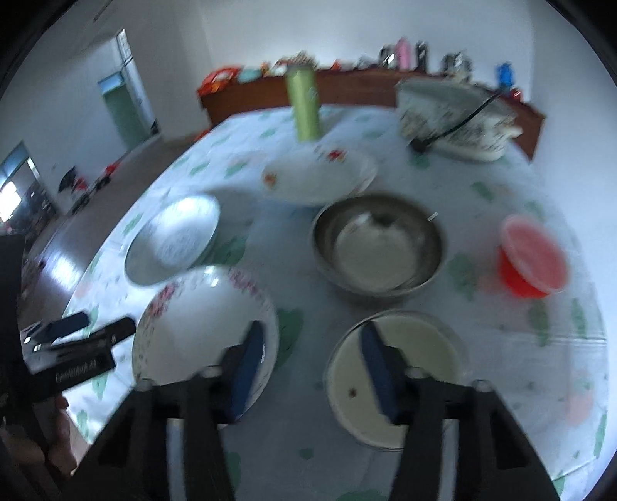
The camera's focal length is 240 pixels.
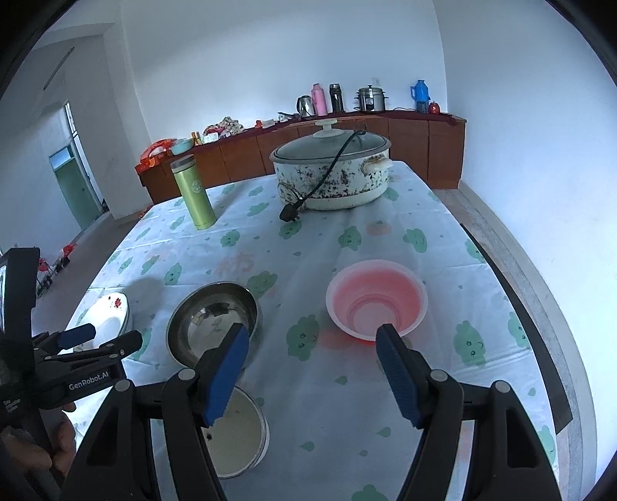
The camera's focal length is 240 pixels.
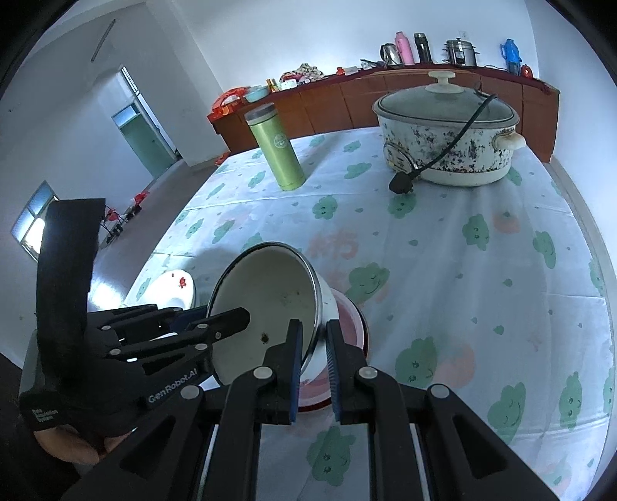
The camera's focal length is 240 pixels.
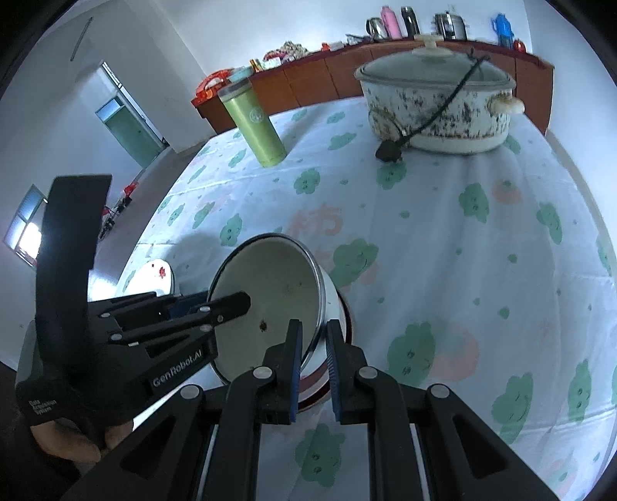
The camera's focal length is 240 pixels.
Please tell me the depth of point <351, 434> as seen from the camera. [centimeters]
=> 17.2 cm.
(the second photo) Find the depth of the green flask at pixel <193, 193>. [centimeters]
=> 49.7 cm.
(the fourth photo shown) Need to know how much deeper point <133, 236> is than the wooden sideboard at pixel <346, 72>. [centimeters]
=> 114.2 cm.
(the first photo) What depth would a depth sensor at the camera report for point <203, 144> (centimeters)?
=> 60.2 cm.
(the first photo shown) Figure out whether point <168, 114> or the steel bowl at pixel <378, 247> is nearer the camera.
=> The steel bowl at pixel <378, 247>.
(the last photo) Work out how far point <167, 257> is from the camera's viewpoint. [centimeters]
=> 41.8 cm.
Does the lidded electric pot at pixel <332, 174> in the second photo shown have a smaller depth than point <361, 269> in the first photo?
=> No.
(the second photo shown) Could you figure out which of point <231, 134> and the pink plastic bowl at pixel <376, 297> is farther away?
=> Point <231, 134>.
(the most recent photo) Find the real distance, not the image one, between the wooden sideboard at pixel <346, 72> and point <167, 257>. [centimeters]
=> 205.5 cm.
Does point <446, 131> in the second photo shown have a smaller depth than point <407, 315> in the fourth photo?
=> No.
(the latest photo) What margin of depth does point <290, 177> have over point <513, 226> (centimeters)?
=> 18.9 cm.
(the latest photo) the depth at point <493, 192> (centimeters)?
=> 23.8 cm.
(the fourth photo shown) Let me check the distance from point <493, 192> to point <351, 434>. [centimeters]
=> 33.3 cm.
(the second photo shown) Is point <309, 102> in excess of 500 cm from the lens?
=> No.
